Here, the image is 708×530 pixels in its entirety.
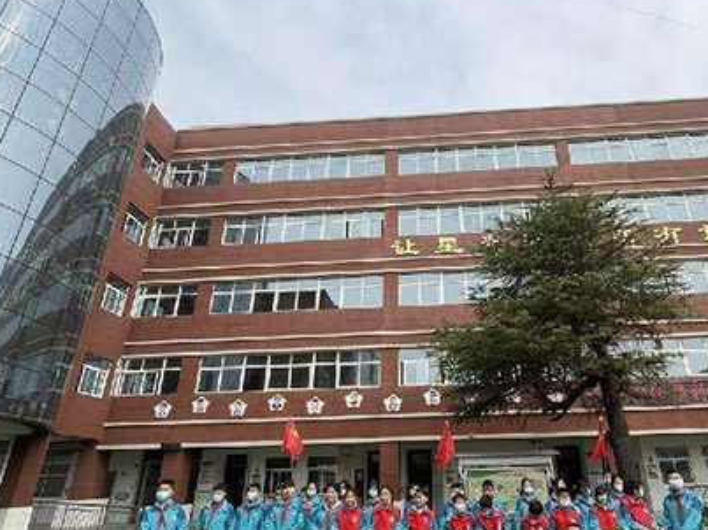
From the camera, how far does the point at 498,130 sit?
75.9ft

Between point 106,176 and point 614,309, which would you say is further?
point 106,176

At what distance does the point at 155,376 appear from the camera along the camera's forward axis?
20765mm

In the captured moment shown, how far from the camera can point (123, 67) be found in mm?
21307

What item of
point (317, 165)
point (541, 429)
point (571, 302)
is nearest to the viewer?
point (571, 302)

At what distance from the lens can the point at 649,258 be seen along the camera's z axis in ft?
44.0

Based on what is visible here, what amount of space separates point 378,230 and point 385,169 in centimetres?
324

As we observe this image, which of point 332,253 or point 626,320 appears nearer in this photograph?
point 626,320

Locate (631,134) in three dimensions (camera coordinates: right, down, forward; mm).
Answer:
(12557, -5921, 21909)

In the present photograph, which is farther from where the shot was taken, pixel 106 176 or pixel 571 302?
pixel 106 176

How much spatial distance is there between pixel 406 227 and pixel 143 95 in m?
11.8

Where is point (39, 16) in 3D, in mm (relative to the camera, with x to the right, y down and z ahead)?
(-10047, -7973, 18962)

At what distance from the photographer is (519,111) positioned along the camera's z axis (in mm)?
23320

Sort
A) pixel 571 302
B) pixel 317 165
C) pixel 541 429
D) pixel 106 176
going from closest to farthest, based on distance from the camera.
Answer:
pixel 571 302
pixel 541 429
pixel 106 176
pixel 317 165

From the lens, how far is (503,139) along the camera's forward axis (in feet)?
75.0

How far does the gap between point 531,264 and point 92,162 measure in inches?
610

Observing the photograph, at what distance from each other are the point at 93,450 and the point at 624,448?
1821 centimetres

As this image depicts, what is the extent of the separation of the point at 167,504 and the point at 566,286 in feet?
34.4

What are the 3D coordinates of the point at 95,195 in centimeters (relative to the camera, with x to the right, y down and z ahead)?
(-894, -233, 1957)

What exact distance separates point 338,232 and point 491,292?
9193 millimetres

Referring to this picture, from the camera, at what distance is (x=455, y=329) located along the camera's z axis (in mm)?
14840

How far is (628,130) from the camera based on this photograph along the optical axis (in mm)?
21992

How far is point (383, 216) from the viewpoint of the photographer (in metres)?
22.4
